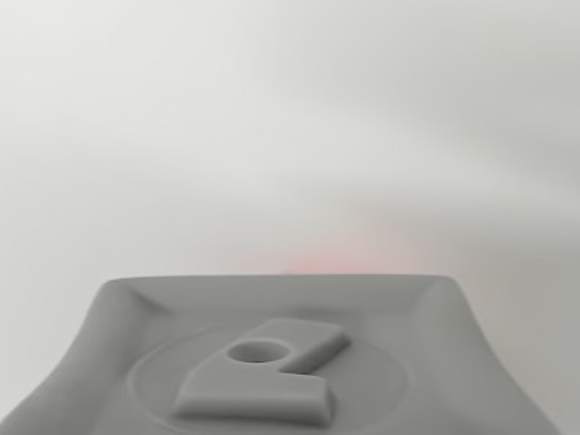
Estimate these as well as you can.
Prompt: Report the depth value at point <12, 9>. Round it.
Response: roughly 23 cm

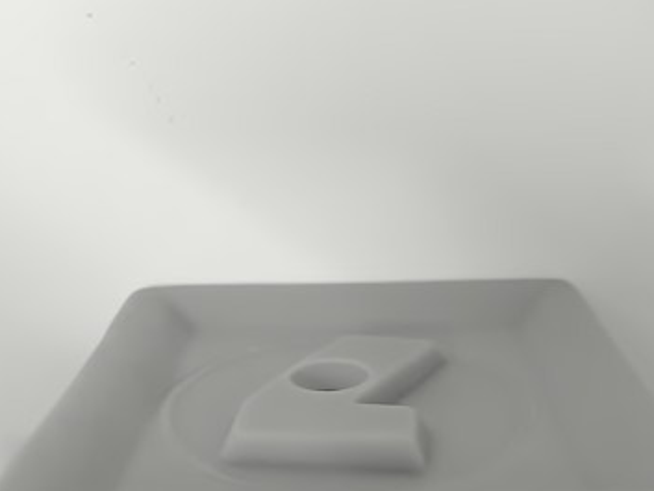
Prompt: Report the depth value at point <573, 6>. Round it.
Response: roughly 11 cm

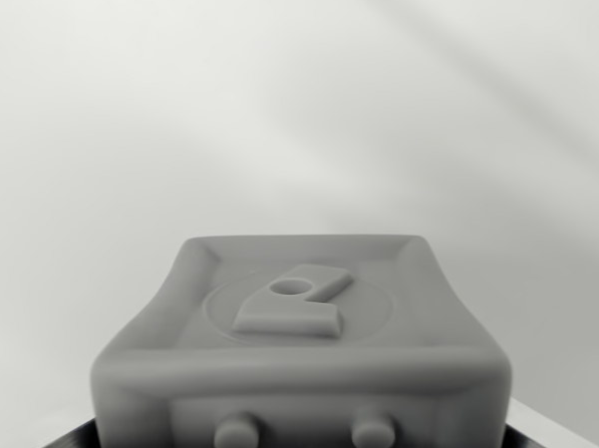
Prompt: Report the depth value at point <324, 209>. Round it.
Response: roughly 21 cm

